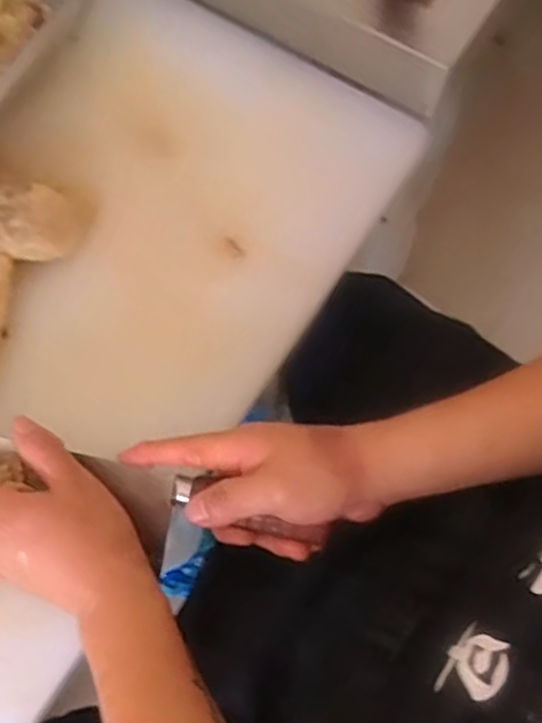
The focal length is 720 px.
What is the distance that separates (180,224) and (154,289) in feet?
0.181

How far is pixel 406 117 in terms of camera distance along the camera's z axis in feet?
2.046

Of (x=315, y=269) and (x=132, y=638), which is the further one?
(x=315, y=269)

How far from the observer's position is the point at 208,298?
0.565 m

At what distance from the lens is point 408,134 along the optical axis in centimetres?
61.8

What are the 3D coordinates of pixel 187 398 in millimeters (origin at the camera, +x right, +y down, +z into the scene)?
(-65, 31, 558)

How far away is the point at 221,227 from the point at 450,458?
0.266 m

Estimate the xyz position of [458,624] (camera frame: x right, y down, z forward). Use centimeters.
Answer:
(9.4, 13.2, 34.8)

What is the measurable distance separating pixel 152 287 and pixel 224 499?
8.32 inches

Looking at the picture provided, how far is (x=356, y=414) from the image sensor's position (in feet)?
2.645

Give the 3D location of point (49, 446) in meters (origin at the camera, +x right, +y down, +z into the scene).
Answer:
(-0.141, 0.055, 0.451)

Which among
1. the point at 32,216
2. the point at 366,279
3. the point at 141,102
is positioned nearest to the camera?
the point at 32,216

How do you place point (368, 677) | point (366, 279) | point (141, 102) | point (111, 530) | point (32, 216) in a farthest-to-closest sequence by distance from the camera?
point (366, 279) → point (141, 102) → point (32, 216) → point (111, 530) → point (368, 677)

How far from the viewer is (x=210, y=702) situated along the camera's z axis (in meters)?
0.380

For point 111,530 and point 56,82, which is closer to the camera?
point 111,530

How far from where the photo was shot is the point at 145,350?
0.569 m

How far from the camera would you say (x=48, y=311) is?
0.572 meters

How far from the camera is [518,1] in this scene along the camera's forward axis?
1.524m

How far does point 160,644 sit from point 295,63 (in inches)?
18.77

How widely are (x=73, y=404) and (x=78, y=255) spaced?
11.5 centimetres

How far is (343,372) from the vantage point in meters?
0.798

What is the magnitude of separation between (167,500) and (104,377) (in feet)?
0.475

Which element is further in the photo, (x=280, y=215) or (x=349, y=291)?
(x=349, y=291)
